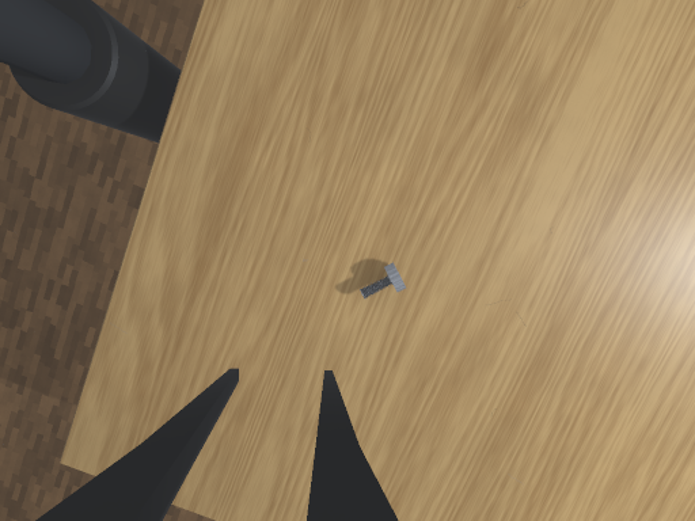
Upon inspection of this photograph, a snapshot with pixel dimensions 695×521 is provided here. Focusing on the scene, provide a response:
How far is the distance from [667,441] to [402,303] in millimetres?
274

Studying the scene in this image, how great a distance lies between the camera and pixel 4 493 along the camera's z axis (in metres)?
1.254

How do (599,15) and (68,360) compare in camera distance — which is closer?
(599,15)

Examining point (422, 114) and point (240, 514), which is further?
point (240, 514)

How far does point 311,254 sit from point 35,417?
138.8 centimetres

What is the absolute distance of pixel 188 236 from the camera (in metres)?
0.336

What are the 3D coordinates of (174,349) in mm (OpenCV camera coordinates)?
(-157, 81, 350)

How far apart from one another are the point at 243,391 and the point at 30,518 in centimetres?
150.1

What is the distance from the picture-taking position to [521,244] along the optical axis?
330 millimetres

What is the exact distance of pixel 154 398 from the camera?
0.357m

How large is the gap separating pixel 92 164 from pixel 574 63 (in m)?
1.214

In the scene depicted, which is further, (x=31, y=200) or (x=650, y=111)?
(x=31, y=200)

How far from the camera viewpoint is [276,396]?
35.4 cm

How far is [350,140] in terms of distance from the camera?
321 millimetres

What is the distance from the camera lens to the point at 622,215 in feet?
1.064

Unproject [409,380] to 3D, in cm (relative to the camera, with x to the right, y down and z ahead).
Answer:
(5.6, 10.9, 34.9)

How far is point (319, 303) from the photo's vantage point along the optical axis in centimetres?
34.1

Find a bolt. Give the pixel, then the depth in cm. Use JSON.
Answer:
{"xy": [384, 282], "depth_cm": 32.2}
